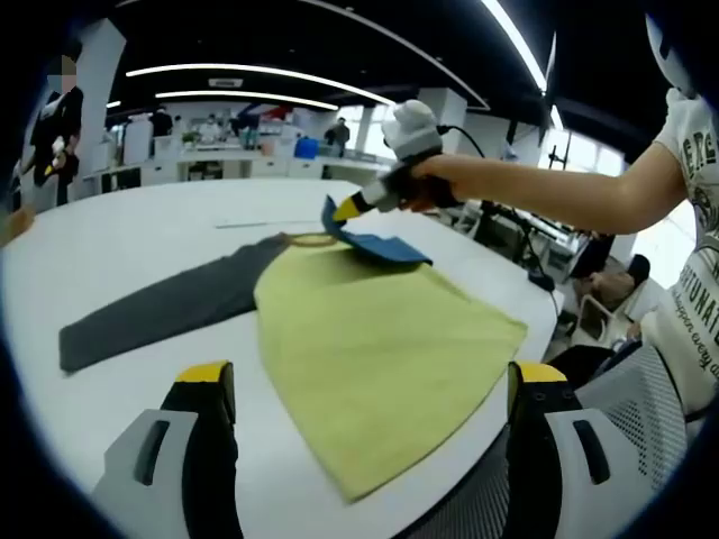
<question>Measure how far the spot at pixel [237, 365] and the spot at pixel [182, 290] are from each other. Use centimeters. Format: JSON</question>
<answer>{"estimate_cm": 15.5}</answer>
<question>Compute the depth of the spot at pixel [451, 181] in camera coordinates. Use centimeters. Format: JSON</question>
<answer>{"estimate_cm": 27.0}</answer>
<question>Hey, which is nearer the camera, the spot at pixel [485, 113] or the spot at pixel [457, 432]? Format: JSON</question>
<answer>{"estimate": "spot at pixel [457, 432]"}</answer>
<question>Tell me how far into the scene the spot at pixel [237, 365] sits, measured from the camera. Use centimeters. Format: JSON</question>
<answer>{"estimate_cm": 19.2}</answer>
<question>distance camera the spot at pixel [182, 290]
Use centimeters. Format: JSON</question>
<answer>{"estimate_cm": 25.2}</answer>
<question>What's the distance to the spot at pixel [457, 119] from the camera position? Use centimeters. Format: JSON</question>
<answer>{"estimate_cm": 360.4}</answer>
